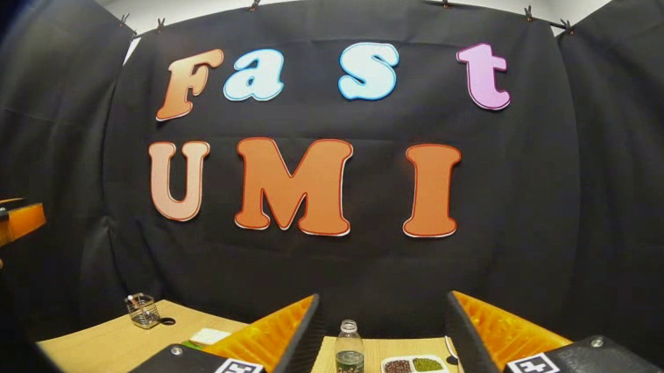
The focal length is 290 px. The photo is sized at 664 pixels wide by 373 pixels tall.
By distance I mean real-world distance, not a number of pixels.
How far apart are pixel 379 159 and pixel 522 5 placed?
1.363 meters

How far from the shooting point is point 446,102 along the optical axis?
30.95 inches

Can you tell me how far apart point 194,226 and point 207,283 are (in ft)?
0.699

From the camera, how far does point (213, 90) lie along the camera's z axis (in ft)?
2.783

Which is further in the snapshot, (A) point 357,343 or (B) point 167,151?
(B) point 167,151

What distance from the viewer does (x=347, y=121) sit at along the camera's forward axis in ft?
2.664

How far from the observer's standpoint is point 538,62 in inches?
29.45

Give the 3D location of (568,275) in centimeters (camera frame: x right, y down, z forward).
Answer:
(76.7, 36.1, 64.9)

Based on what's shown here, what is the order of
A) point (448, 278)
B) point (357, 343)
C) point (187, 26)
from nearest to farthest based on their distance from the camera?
1. point (357, 343)
2. point (448, 278)
3. point (187, 26)

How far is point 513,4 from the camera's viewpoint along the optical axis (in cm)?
96.3

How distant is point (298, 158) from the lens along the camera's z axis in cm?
81.0

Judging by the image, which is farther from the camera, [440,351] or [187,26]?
[187,26]

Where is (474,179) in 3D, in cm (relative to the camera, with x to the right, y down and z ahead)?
(41.9, -2.2, 75.7)

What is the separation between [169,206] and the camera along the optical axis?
2.717 ft

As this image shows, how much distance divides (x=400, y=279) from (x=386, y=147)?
1.469 feet

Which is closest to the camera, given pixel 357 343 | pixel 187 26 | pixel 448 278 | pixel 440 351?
pixel 357 343

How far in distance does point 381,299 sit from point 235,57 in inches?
40.43

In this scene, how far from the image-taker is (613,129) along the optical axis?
0.538m

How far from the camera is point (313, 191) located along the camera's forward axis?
2.643ft

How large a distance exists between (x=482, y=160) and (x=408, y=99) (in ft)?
1.025

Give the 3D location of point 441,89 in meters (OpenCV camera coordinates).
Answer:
(0.335, -0.348, 0.788)

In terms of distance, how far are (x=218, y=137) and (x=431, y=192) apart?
2.229 feet

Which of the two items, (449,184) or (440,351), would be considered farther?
(449,184)
